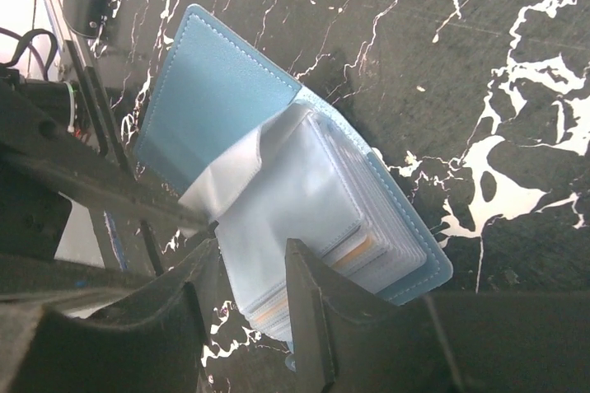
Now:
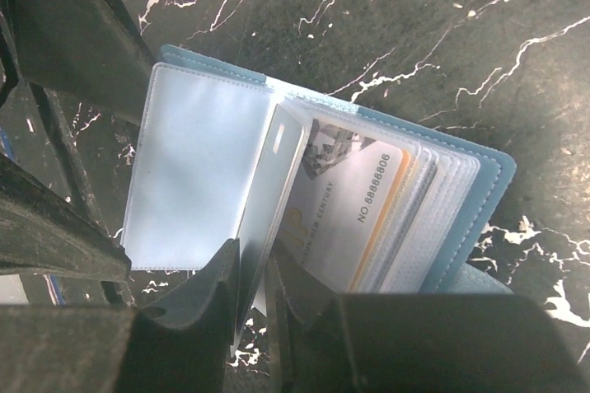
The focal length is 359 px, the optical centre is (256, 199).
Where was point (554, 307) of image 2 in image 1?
[448, 225]
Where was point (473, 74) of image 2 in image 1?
[350, 51]
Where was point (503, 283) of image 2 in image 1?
[407, 214]
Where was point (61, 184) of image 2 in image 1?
[133, 219]
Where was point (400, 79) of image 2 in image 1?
[309, 71]
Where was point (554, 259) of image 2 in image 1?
[437, 181]
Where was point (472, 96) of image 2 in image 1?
[353, 68]
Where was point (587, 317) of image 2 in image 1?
[473, 228]
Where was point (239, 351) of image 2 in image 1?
[248, 330]
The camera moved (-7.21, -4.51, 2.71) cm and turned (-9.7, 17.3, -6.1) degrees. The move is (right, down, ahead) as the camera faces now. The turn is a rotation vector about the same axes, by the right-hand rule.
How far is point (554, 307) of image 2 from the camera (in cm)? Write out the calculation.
Match in image 1: (448, 225)
Lens distortion: small
Without the rotation = (448, 225) rotated by (9.7, -17.3, 6.1) degrees = (324, 177)
Disparity in x = 324 - 554 = -230 px
Pixels from centre = 324 - 256 = 68 px
Depth = (focal length * move right - pixels from centre * move ahead) / disparity = (359 * (-7.21) - 68 * 2.71) / (-230) = (-2588.39 - 184.28) / (-230) = -2772.67 / (-230) = 12.1 cm
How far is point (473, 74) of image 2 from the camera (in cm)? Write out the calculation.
Match in image 1: (350, 51)
Lens distortion: small
Without the rotation = (350, 51) rotated by (9.7, -17.3, 6.1) degrees = (262, -13)
Disparity in x = 262 - 473 = -211 px
Pixels from centre = 262 - 256 = 6 px
Depth = (focal length * move right - pixels from centre * move ahead) / disparity = (359 * (-7.21) - 6 * 2.71) / (-211) = (-2588.39 - 16.26) / (-211) = -2604.65 / (-211) = 12.3 cm
